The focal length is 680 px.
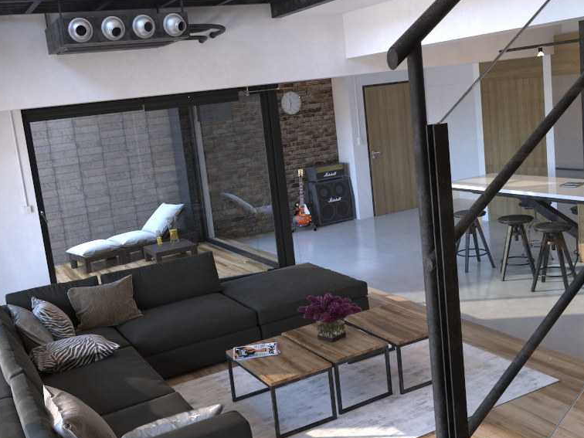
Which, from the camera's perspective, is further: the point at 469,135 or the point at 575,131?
the point at 575,131

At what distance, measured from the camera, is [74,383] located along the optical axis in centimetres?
409

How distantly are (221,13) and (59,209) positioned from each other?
8.53 ft

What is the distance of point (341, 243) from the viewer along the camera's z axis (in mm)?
9563

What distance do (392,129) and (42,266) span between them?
662 centimetres

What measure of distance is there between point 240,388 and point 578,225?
3683mm

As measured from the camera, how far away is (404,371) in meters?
4.64

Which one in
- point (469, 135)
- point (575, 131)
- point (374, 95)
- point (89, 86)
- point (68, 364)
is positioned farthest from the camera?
point (374, 95)

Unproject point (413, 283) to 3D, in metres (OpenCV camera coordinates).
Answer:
(1.30, 0.69, 7.35)

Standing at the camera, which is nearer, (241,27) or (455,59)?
(241,27)

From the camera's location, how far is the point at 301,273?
5.97m

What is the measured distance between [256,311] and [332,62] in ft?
9.70

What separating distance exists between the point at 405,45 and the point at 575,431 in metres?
3.24

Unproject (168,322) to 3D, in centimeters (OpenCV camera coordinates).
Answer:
(-91, 76, 504)

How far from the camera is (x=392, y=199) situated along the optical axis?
448 inches

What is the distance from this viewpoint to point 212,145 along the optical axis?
724 centimetres

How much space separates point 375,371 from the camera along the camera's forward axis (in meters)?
4.69

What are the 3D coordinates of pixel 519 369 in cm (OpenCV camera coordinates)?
(41, 27, 124)

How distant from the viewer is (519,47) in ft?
3.79

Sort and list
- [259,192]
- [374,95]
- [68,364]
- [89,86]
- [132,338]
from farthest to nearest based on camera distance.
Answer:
[374,95], [259,192], [89,86], [132,338], [68,364]

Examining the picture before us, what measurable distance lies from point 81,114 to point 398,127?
6231 mm

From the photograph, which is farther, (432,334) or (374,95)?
(374,95)

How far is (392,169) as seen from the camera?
11304 mm
